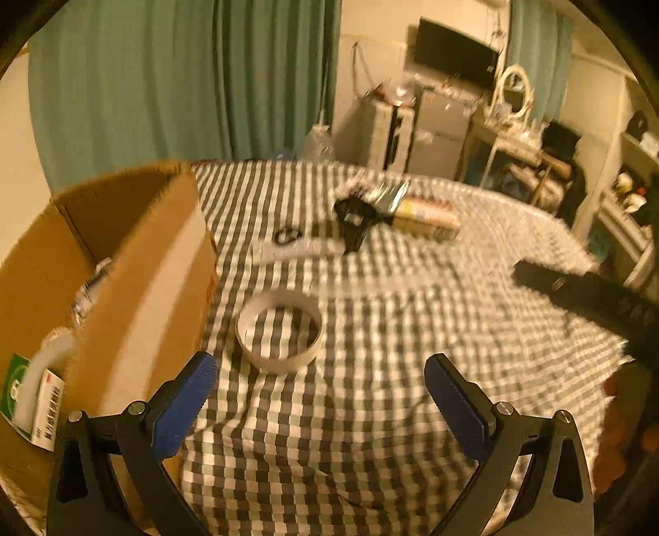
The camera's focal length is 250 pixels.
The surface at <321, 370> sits 22.2 centimeters from the camera.
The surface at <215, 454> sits 16.1 centimeters from the camera.
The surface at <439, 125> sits 131.3 centimeters from the camera.
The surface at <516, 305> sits 28.5 centimeters from the camera.
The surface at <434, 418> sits 19.0 centimeters from the camera.
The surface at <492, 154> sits 134.1 centimeters from the camera.
